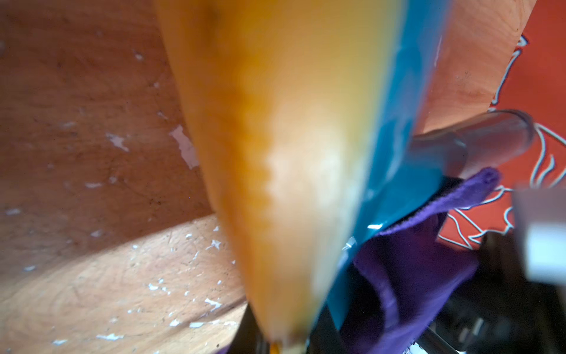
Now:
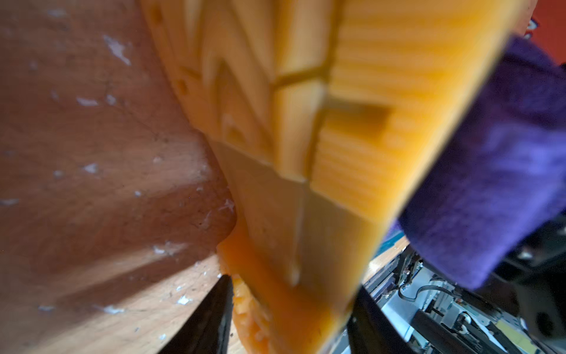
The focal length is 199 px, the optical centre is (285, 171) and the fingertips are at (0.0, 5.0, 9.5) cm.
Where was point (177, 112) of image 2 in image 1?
[169, 179]
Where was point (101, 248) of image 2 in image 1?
[105, 292]
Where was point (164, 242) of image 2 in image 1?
[158, 280]
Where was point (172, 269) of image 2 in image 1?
[164, 300]
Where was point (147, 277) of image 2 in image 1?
[142, 309]
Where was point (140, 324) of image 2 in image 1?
[137, 345]
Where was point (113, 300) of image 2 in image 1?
[114, 331]
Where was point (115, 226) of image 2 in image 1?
[116, 273]
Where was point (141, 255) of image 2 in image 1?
[138, 292]
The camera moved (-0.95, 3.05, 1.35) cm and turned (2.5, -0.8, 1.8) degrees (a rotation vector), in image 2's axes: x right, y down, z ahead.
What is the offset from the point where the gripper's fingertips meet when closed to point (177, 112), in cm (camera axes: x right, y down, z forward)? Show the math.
Same point in image 1: (169, 179)
Lens distortion: small
Corrected for the turn = (169, 179) rotated by (-2.5, 0.8, -1.8) degrees = (173, 191)
Disparity in y = 191 - 112 = 79 px
Pixels from centre = 191 - 171 = 20 px
Depth = (focal length * move down - pixels from centre * move ahead) / disparity = (199 * 3.05 - 20 * 1.35) / 79 = (606.95 - 27) / 79 = 579.95 / 79 = 7.3 cm
Right of the camera: about -4.0 cm
Down from the camera: about -2.0 cm
From the fingertips = (right, down, depth) - fingertips = (-4.0, -2.0, 7.3) - (0.0, 5.0, 9.5) = (-4.0, -7.0, -2.2) cm
Between the fingers? no
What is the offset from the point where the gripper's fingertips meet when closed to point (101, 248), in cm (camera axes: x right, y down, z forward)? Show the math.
Same point in image 1: (105, 292)
Lens distortion: small
Corrected for the turn = (105, 292) rotated by (-2.5, 0.8, -1.8) degrees = (109, 308)
Disparity in y = 308 - 248 = 60 px
Pixels from centre = 308 - 171 = 137 px
Depth = (focal length * move down - pixels from centre * move ahead) / disparity = (199 * 3.05 - 137 * 1.35) / 60 = (606.95 - 184.95) / 60 = 422 / 60 = 7.0 cm
Right of the camera: about -6.6 cm
Down from the camera: about 2.6 cm
From the fingertips = (right, down, depth) - fingertips = (-6.6, 2.6, 7.0) - (0.0, 5.0, 9.5) = (-6.6, -2.4, -2.5) cm
Between the fingers? no
